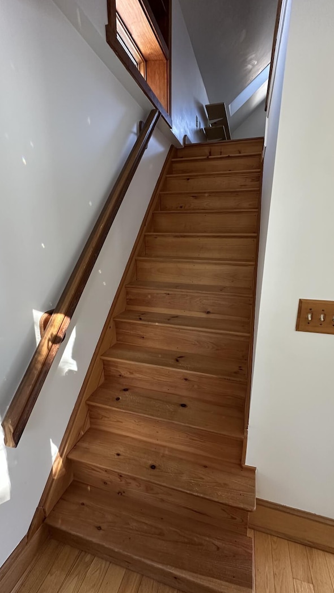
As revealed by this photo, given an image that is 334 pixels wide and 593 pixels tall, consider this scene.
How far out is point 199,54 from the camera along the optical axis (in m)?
3.68

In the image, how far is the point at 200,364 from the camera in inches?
60.2

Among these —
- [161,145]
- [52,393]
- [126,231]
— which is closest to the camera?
[52,393]

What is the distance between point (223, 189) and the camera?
239 cm

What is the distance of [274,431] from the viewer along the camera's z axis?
1124 millimetres

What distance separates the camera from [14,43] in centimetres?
101

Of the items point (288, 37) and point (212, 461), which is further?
point (212, 461)

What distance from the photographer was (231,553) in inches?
41.5

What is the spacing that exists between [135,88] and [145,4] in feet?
3.46

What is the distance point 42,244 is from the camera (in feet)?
3.84

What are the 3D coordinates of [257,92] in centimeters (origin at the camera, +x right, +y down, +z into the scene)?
(174, -390, 545)

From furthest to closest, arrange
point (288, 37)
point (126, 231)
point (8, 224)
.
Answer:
point (126, 231) → point (8, 224) → point (288, 37)

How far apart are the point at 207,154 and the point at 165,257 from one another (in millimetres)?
1463

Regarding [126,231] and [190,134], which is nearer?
[126,231]

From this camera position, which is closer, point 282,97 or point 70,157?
point 282,97

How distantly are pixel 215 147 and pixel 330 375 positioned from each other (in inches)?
101

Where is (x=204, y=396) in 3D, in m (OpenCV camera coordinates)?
(0.20, 0.54, 1.48)

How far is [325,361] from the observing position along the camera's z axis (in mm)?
985

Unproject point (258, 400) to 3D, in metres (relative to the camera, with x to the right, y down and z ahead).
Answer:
(0.37, 0.42, 1.11)

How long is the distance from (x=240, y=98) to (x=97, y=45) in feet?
15.9

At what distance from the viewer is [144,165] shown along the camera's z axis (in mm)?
2191

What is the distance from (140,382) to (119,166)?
1.31 metres

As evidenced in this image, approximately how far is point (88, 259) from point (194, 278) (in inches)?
33.3
